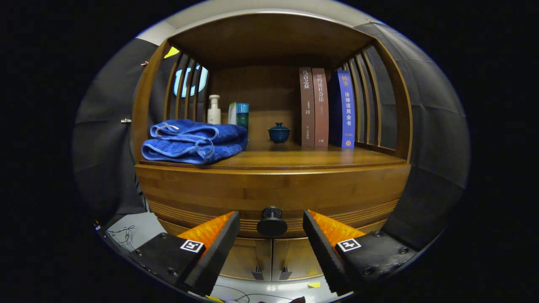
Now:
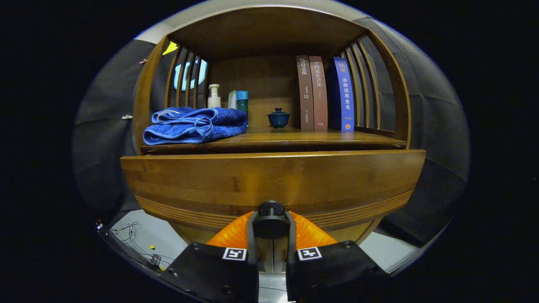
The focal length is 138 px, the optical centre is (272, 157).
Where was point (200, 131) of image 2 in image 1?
[201, 153]
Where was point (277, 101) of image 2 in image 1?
[278, 113]
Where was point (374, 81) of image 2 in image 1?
[377, 96]
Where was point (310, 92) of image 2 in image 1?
[312, 108]
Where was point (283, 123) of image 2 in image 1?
[284, 138]
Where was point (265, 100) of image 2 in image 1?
[265, 113]
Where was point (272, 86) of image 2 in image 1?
[273, 97]
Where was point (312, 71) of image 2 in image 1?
[314, 85]
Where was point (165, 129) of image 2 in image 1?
[164, 146]
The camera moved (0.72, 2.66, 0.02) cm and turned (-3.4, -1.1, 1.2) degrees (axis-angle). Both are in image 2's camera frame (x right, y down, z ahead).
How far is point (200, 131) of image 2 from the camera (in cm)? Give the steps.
In image 1: (201, 153)
Lens distortion: too large to triangulate
Depth by eye ≈ 16.4 cm
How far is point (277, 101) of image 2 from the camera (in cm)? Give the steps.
In image 1: (278, 113)
Lens distortion: too large to triangulate
Depth by eye ≈ 48.2 cm
